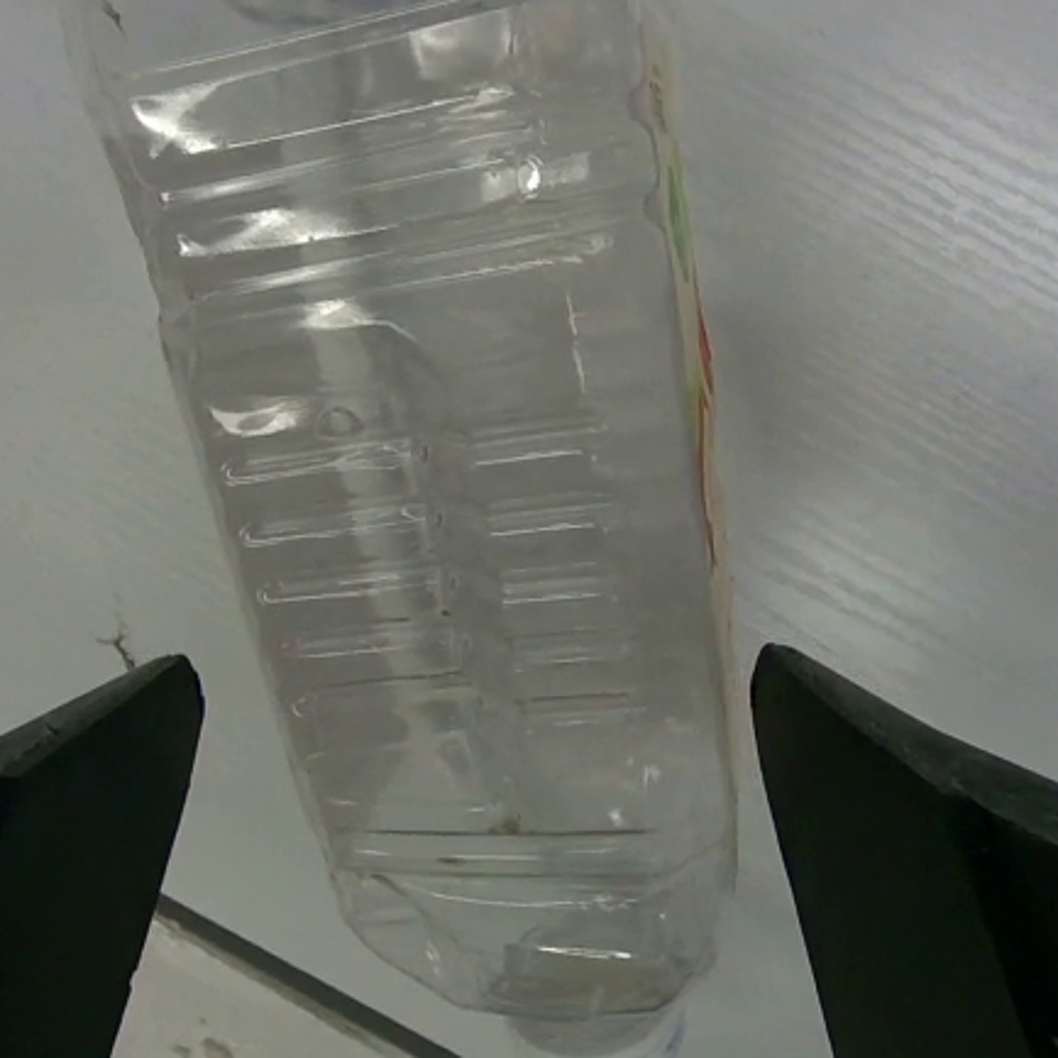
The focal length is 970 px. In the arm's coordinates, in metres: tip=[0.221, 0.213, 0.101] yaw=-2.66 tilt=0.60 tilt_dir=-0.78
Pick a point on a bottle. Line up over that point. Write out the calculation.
Bottle: at (397, 162)
Where the gripper would land: (545, 550)
Gap right in the image ≈ -0.031 m
Gap up in the image ≈ 0.079 m
Image right, in the arm's axes = (cos(yaw), sin(yaw)) = (cos(-2.66), sin(-2.66)) = (-0.886, -0.463)
Image up, in the arm's axes = (-sin(yaw), cos(yaw)) = (0.463, -0.886)
Move = gap right * image right + gap up * image up = -0.031 * (-0.886, -0.463) + 0.079 * (0.463, -0.886) = (0.064, -0.056) m
New position = tip + move = (0.221, 0.213) + (0.064, -0.056) = (0.285, 0.157) m
Length of the move = sqrt(0.064^2 + (-0.056)^2) = 0.085 m
Lined up before the move (within 0.02 m)? 0.085 >= 0.02, so no
